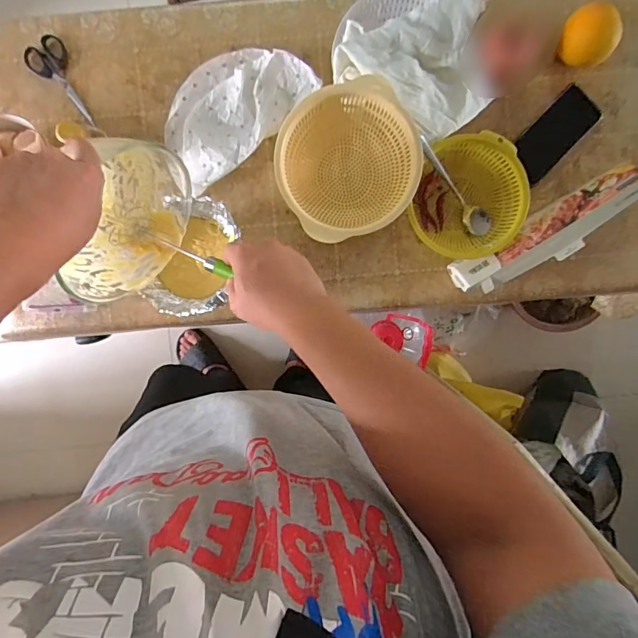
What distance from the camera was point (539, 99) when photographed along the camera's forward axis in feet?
2.318

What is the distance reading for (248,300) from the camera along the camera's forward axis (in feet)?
1.314

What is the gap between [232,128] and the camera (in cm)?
70.6

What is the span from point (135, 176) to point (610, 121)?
76.5 centimetres

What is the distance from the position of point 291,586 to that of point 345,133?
25.52 inches

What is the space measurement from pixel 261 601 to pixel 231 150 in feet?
2.103

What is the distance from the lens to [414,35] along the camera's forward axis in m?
0.659

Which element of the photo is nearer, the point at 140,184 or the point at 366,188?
the point at 140,184

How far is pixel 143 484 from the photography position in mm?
293

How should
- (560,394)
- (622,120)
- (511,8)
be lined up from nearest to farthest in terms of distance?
1. (511,8)
2. (622,120)
3. (560,394)

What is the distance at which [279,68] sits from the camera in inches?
26.96

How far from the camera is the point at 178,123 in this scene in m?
0.697

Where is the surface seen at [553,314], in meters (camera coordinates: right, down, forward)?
(0.603, -0.012, 1.111)

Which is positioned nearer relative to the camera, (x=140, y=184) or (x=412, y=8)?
(x=140, y=184)

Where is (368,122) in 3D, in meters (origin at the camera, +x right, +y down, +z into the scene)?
(0.078, -0.309, 0.678)

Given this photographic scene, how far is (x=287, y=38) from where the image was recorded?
698 millimetres

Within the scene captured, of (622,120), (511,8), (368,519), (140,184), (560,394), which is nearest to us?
(368,519)

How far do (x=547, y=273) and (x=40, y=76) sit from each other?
35.28 inches

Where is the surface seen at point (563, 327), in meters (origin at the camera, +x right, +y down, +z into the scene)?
(0.632, 0.022, 1.115)

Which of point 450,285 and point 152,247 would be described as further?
point 450,285

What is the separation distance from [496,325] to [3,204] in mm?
1226

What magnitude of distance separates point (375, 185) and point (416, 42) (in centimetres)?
21.8

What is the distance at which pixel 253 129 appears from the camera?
695 millimetres
